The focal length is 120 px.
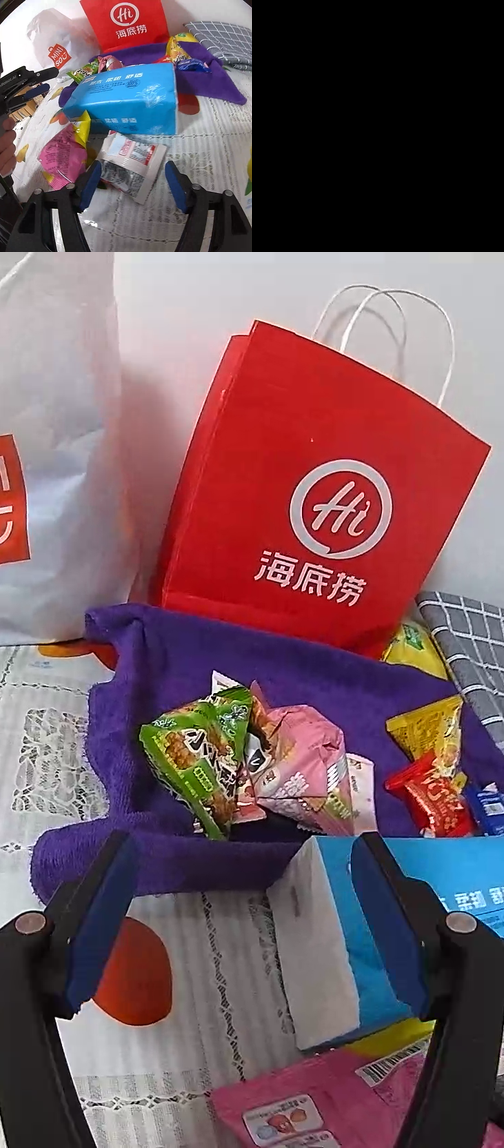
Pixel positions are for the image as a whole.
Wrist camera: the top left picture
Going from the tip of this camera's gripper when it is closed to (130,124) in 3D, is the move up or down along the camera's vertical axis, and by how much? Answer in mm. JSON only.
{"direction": "up", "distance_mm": 44}

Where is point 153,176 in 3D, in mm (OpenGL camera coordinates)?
(28, -53, -115)

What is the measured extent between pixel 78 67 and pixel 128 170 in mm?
420

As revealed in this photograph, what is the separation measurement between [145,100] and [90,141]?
109mm

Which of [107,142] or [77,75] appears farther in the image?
[77,75]

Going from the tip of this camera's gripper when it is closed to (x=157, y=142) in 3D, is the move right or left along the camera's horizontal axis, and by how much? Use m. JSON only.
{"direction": "right", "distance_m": 0.030}

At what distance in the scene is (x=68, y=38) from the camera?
28.3cm

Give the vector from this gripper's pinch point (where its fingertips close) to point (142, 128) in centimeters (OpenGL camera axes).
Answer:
(1.1, 4.1, -1.6)

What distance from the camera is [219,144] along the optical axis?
0.359 feet

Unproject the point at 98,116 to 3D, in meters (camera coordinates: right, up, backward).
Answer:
(-0.035, 0.012, -0.147)

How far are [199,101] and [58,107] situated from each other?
1.097ft

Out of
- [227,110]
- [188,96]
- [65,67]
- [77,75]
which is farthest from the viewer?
[65,67]

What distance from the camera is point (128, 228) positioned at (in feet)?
0.287

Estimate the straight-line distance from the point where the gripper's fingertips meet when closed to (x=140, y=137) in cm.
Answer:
3.9

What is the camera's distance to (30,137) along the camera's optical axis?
0.268m

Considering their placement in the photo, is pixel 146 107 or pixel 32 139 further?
pixel 32 139

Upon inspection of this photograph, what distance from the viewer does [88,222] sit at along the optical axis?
101mm

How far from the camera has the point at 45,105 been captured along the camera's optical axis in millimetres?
358

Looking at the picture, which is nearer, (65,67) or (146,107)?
(146,107)

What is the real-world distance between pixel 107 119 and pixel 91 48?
13.95 inches

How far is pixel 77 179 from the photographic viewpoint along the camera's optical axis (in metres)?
0.082

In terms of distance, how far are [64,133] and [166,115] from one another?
0.118 meters

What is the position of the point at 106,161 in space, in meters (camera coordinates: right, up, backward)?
(-0.022, -0.039, -0.129)

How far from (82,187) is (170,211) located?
84mm

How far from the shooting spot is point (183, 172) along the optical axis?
10.8cm

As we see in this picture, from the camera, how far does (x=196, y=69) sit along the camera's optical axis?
148 mm

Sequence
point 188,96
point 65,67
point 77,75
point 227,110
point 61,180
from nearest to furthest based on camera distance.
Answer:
point 61,180
point 227,110
point 188,96
point 77,75
point 65,67
